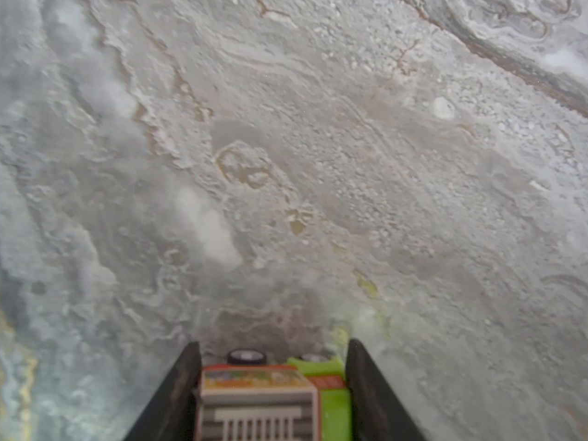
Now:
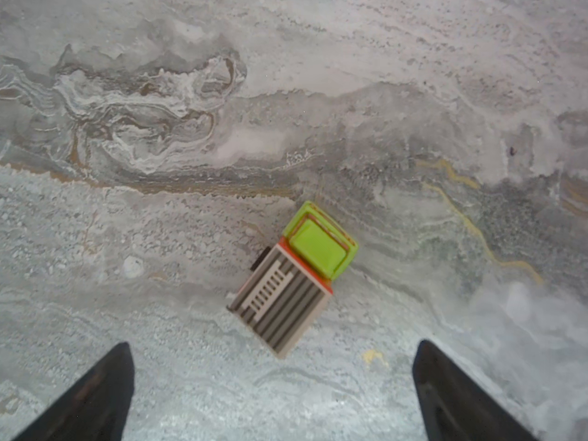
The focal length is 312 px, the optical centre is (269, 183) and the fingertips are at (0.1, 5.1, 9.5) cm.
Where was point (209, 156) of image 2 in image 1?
[537, 55]
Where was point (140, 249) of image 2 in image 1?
[455, 96]
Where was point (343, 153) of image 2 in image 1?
out of view
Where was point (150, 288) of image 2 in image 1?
[456, 136]
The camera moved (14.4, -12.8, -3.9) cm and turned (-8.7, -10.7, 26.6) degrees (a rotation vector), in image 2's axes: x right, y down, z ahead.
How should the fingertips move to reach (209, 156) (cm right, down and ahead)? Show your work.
Match in image 1: (537, 55)
Lens distortion: small
Corrected for the turn = (537, 55) rotated by (8.7, 10.7, -26.6) degrees = (566, -201)
Disparity in x = 566 - 209 = 357 px
Pixels from centre = 566 - 269 = 297 px
Depth = (focal length * move right - pixels from centre * move ahead) / disparity = (312 * 14.4 - 297 * (-3.9)) / 357 = (4492.8 - (-1158.3)) / 357 = 5651.1 / 357 = 15.8 cm
Right of the camera = (x - centre x) * depth / focal length = (209 - 269) * 15.8 / 312 = -3.0 cm
Down from the camera = (y - centre y) * depth / focal length = (156 - 183) * 15.8 / 312 = -1.4 cm
From the fingertips = (right, down, depth) - fingertips = (-3.0, -1.4, 15.8) - (0.1, 5.1, 9.5) = (-3.1, -6.5, 6.3) cm
Between the fingers? no
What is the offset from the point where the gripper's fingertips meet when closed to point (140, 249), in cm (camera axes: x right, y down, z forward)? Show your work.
Match in image 1: (455, 96)
Lens distortion: small
Corrected for the turn = (455, 96) rotated by (8.7, 10.7, -26.6) degrees = (475, -81)
Disparity in x = 475 - 140 = 335 px
Pixels from centre = 475 - 269 = 206 px
Depth = (focal length * move right - pixels from centre * move ahead) / disparity = (312 * 14.4 - 206 * (-3.9)) / 335 = (4492.8 - (-803.4)) / 335 = 5296.2 / 335 = 15.8 cm
Right of the camera ~ -6.5 cm
Down from the camera ~ 3.1 cm
From the fingertips = (right, down, depth) - fingertips = (-6.5, 3.1, 15.8) - (0.1, 5.1, 9.5) = (-6.6, -2.0, 6.3) cm
Between the fingers? no
